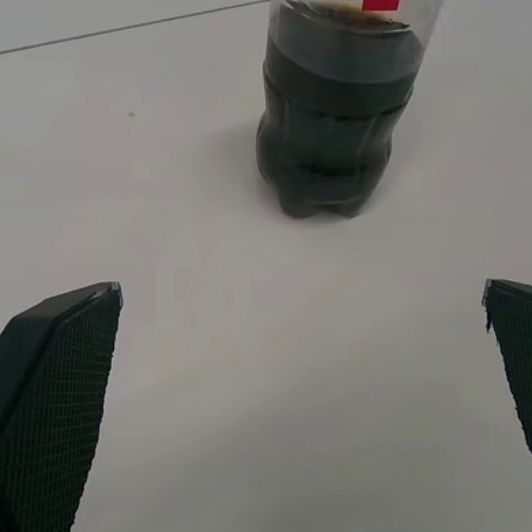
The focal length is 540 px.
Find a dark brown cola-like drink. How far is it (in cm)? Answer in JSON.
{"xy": [340, 63], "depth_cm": 18.1}
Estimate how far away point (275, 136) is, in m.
0.218
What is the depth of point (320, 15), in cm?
17.4
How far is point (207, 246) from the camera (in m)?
0.239
